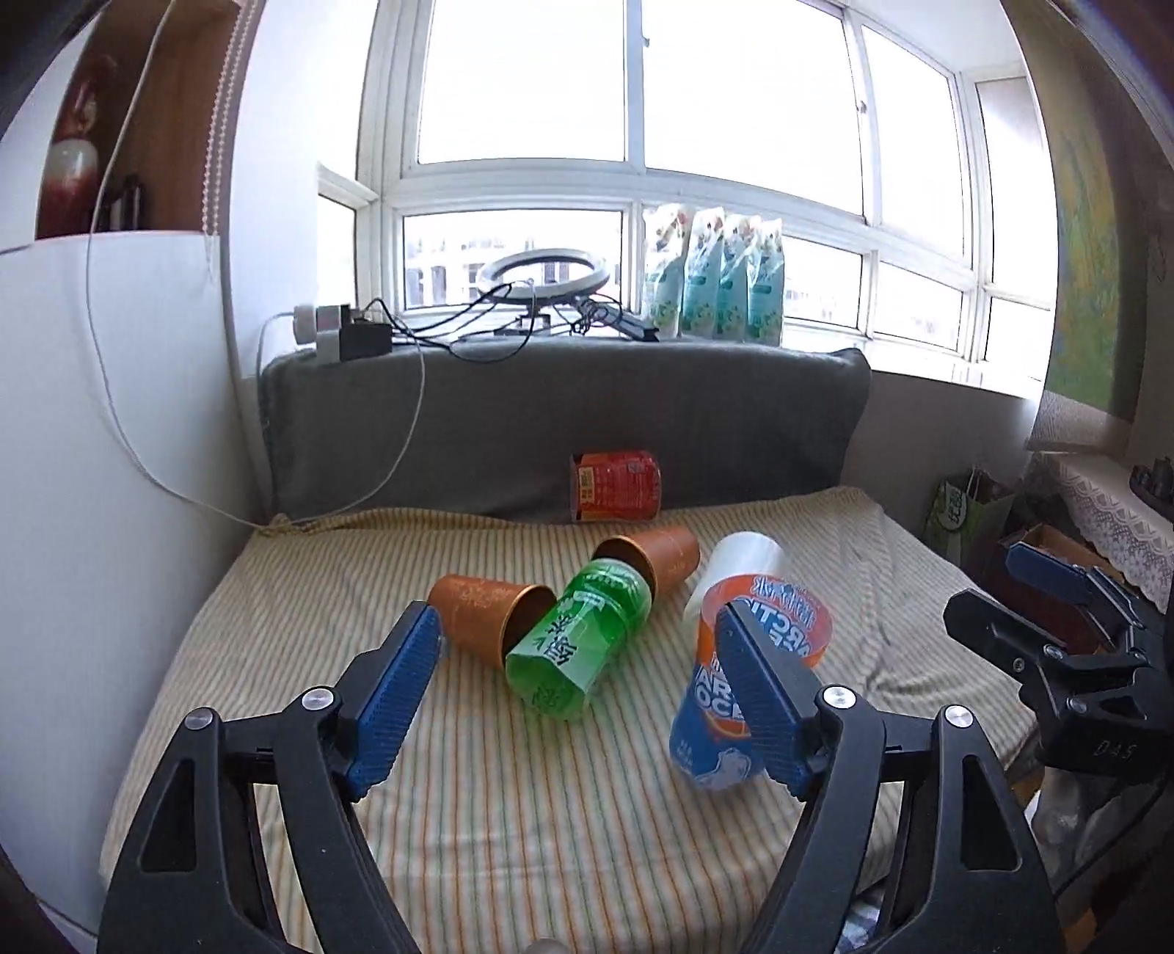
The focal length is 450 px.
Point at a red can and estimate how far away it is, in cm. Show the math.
Location: (615, 484)
Edges: (571, 486), (661, 486)
Apparent span = 661 − 571 = 90 px
Physical span ≈ 10.0 cm
Distance from the camera = focal length × physical span ÷ apparent span = 450 × 10.0 ÷ 90 = 50.0 cm
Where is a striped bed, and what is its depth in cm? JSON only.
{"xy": [478, 793], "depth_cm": 22.3}
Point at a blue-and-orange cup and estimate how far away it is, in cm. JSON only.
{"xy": [716, 723], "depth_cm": 19.7}
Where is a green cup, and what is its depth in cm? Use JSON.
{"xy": [584, 638], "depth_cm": 28.1}
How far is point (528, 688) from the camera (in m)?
0.28
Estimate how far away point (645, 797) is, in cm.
22.3
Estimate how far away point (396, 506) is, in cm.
53.4
